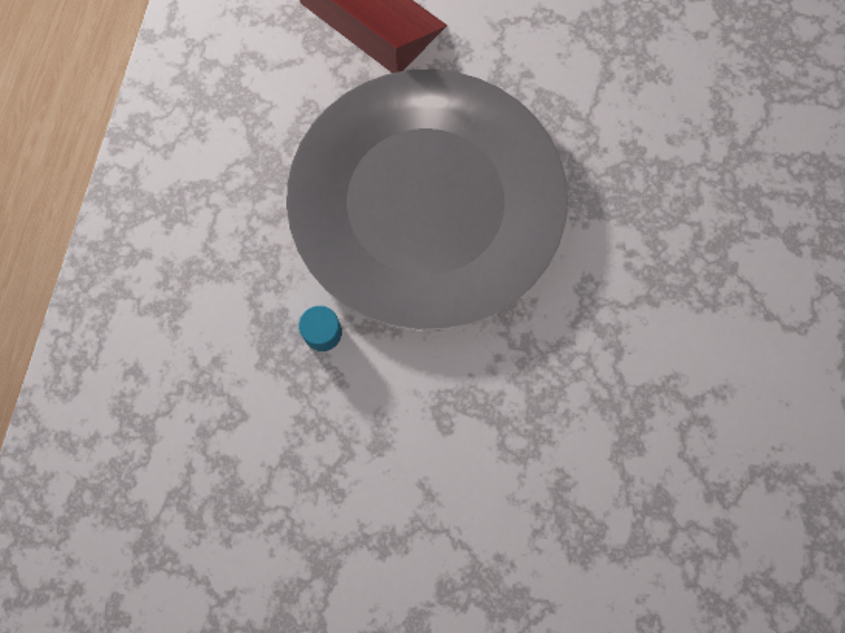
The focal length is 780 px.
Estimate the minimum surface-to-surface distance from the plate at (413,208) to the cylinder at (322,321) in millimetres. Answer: 10
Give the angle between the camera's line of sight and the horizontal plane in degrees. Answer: 77
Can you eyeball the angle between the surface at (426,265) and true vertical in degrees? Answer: 90
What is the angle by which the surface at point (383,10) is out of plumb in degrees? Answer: 57
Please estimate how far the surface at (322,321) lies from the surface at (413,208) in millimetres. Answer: 135
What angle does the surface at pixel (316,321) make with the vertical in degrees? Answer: 90
